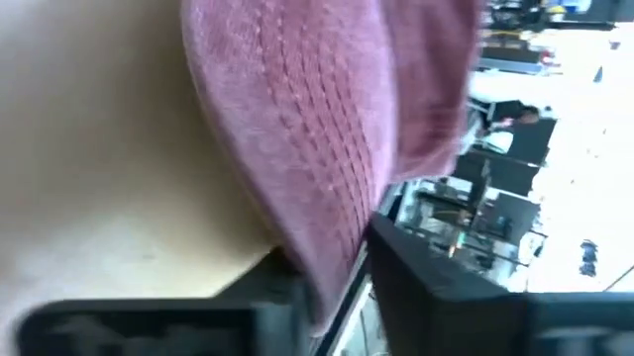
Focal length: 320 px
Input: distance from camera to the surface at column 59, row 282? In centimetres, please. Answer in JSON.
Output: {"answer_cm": 6.9}
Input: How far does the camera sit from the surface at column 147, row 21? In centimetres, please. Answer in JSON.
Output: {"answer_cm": 6.9}
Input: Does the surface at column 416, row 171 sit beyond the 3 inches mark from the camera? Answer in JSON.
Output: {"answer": true}
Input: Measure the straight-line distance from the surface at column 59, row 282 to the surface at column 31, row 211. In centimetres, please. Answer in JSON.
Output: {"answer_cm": 1.8}
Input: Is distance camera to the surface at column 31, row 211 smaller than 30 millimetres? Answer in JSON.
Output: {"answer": false}
